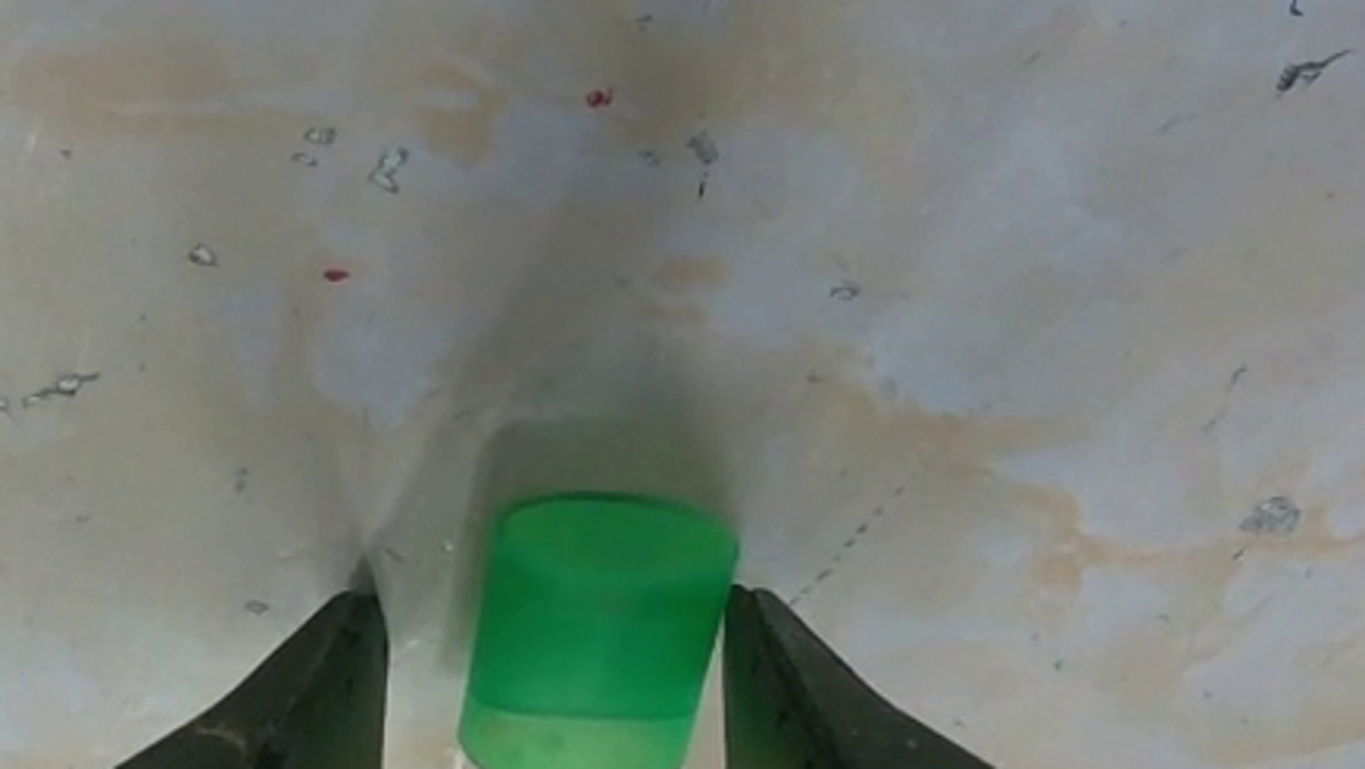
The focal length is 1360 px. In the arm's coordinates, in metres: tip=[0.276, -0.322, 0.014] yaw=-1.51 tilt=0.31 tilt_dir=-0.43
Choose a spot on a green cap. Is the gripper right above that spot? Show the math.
Green cap: pixel (607, 579)
Where the gripper would land: (550, 616)
Offset right in the picture ≈ 0.006 m
Offset up in the picture ≈ 0.009 m
Picture right, in the arm's axes = (cos(yaw), sin(yaw)) = (cos(-1.51), sin(-1.51)) = (0.061, -0.998)
Picture up, in the arm's axes = (-sin(yaw), cos(yaw)) = (0.998, 0.061)
Move = offset right × picture right + offset up × picture up = 0.006 × (0.061, -0.998) + 0.009 × (0.998, 0.061) = (0.009, -0.005) m
Target = tip + move = (0.276, -0.322) + (0.009, -0.005) = (0.285, -0.327) m
Distance to move = √(0.009² + (-0.005)²) = 0.010 m
Lined up (within 0.02 m)? 0.010 < 0.02, so yes
